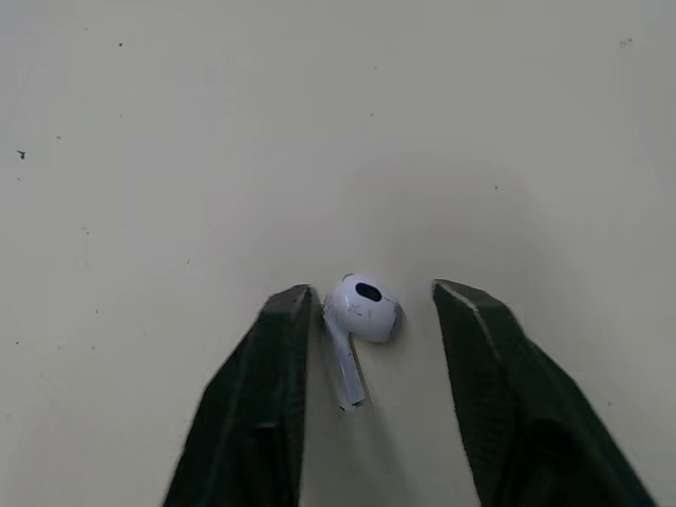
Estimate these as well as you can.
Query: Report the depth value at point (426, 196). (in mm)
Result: 108 mm
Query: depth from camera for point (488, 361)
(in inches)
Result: 2.7 in
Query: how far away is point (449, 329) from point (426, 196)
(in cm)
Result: 3.9 cm
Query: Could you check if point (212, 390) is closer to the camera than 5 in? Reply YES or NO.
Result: YES
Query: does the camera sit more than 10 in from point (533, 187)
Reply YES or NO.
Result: NO
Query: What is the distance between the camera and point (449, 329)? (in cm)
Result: 8.3 cm
